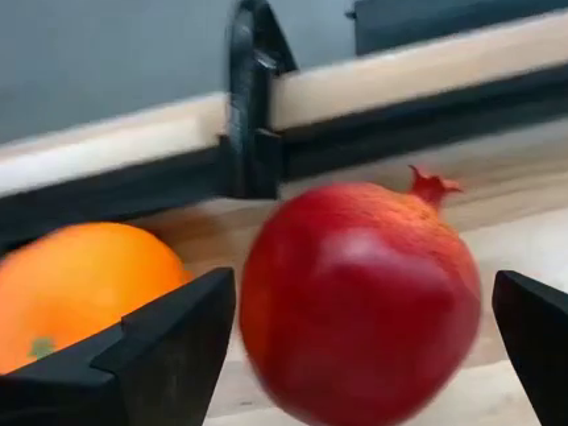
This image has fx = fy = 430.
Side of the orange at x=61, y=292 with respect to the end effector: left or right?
Left, as far as I can tell.
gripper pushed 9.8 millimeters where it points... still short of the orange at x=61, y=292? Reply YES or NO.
YES.
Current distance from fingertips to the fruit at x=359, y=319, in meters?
Approximately 0.011 meters.
